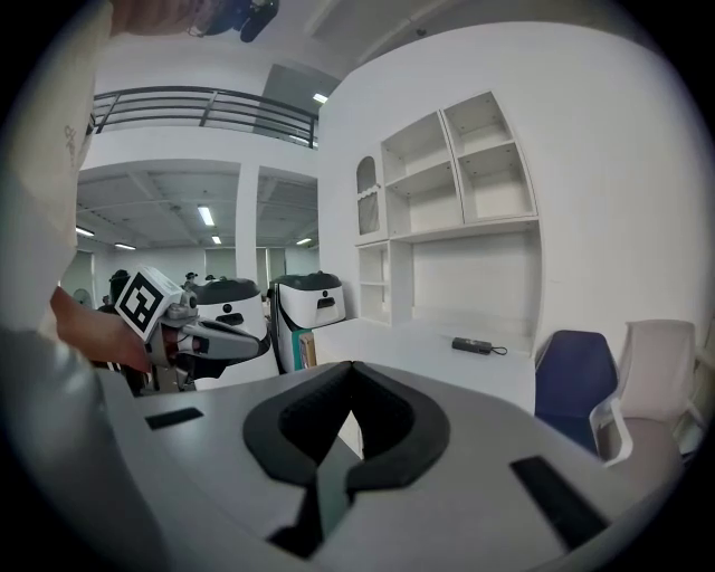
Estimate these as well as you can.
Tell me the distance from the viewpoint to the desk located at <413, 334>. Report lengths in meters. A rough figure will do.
The depth is 0.83 meters.

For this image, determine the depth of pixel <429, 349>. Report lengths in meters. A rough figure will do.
Depth: 0.67 meters.

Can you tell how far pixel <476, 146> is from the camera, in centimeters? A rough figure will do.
Roughly 67 centimeters.

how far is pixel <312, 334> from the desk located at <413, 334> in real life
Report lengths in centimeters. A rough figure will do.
Close to 63 centimeters.

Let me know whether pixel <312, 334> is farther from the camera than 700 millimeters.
yep

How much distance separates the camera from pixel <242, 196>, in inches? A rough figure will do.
60 inches, roughly.

